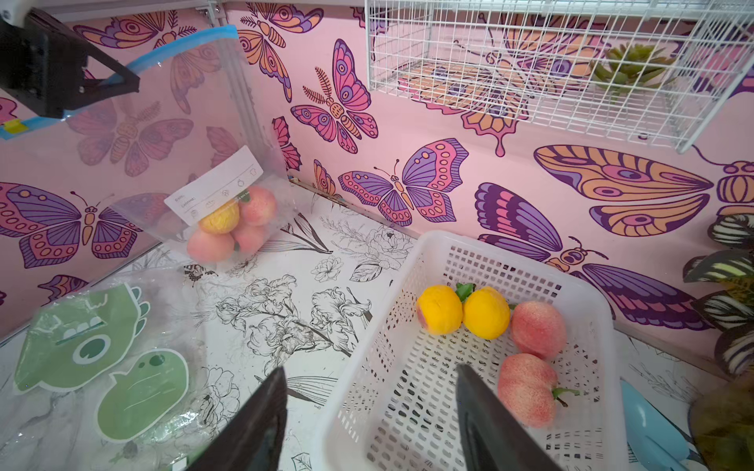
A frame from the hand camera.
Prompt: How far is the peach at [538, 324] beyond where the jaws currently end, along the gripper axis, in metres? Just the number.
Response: 0.212

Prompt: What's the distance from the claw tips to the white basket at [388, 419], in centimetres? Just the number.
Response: 31.5

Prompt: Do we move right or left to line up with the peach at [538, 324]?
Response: right

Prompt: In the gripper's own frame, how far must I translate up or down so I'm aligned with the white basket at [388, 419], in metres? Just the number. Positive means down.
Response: 0.277

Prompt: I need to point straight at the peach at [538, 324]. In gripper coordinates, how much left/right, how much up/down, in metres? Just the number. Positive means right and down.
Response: (0.228, 0.182)

